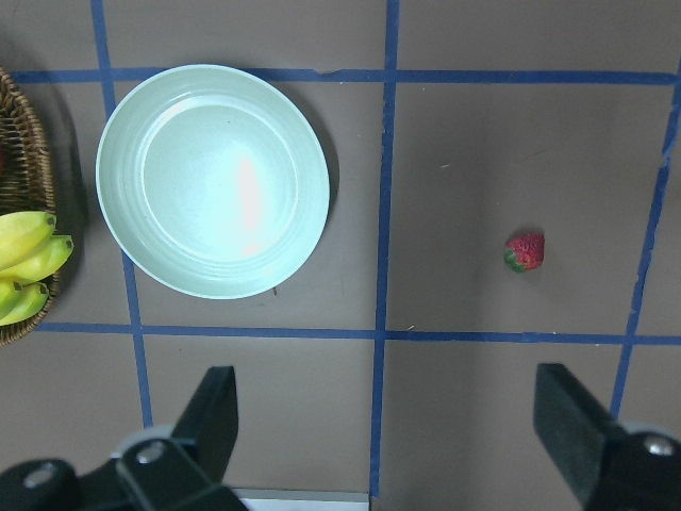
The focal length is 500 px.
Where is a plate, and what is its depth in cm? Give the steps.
Location: (214, 175)
Opposite edges: (212, 65), (212, 297)
Span in the image = 297 − 65 = 232 px
Physical span ≈ 19.4 cm
Depth = focal length × physical span ÷ span in the image = 500 × 19.4 ÷ 232 = 41.8 cm
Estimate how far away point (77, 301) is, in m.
0.478
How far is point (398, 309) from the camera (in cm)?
47.0
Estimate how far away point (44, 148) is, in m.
0.397
